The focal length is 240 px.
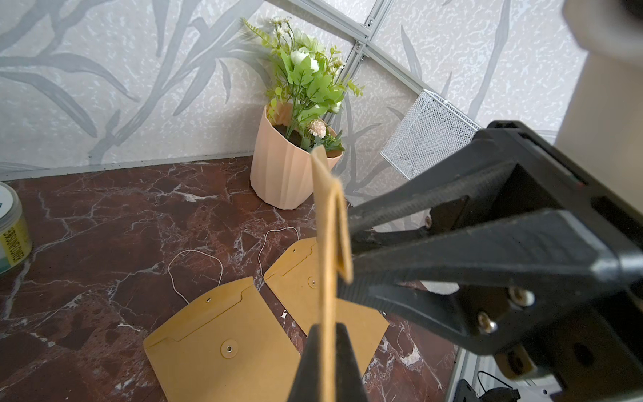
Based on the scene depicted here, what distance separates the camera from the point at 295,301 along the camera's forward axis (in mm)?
474

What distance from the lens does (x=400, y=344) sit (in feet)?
1.71

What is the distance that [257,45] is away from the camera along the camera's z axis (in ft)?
1.78

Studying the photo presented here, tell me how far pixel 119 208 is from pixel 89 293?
0.14 metres

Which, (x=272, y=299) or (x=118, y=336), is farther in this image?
(x=272, y=299)

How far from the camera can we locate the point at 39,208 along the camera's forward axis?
0.38 m

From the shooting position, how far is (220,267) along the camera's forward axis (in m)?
0.45

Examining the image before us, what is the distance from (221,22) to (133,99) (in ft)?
0.70

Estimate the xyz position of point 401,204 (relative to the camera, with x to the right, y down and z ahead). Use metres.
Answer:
(0.031, 0.001, 0.094)

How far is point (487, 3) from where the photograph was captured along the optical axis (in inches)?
21.52

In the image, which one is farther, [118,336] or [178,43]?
[178,43]

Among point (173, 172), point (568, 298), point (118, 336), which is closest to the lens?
point (568, 298)

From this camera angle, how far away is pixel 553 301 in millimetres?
73

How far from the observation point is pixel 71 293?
33.1cm

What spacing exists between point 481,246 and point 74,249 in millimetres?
502

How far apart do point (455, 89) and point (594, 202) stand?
65.9 cm

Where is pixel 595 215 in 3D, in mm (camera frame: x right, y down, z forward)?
(86, 4, 74)

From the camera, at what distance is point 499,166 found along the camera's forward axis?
9.2cm

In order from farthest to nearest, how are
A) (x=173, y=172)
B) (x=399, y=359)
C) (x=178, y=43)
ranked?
(x=173, y=172), (x=399, y=359), (x=178, y=43)

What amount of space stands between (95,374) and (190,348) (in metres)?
0.10

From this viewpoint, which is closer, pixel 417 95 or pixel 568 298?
pixel 568 298

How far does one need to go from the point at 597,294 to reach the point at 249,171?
66.0 centimetres

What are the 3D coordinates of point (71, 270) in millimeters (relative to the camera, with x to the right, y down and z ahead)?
(-343, 88, 347)
